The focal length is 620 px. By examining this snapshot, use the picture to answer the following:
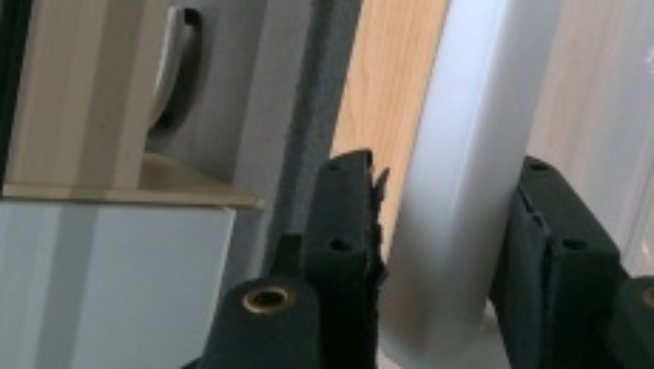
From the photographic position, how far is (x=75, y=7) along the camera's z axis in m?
1.248

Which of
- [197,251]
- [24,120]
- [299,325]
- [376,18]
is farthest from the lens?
[197,251]

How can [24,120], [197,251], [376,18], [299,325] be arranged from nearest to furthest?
[299,325], [376,18], [24,120], [197,251]

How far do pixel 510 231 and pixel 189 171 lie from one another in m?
1.748

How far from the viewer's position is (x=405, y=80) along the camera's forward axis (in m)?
0.440

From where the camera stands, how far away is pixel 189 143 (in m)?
1.899

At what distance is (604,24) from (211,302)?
138.3 centimetres

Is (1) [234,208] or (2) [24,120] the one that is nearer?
(2) [24,120]

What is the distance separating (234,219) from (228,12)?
2.037 ft

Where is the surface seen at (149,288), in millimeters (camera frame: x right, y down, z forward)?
(-409, 240, 1466)

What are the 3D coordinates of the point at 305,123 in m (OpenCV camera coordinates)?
(-0.049, -0.147, 1.483)

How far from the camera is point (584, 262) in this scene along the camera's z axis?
0.076 metres

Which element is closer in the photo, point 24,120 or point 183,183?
point 24,120

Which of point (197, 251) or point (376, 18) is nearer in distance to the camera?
point (376, 18)

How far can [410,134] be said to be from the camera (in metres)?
0.434

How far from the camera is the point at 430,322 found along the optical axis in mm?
97

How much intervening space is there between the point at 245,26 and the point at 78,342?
0.898 meters

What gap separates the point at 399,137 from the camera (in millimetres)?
442

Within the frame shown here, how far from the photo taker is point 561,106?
34.6 cm

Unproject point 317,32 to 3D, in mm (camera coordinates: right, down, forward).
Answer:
(-22, -364, 1472)

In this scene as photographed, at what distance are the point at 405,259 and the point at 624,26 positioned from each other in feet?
0.919

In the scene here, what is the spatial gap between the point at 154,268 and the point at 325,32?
2.225ft

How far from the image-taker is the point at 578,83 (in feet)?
1.112
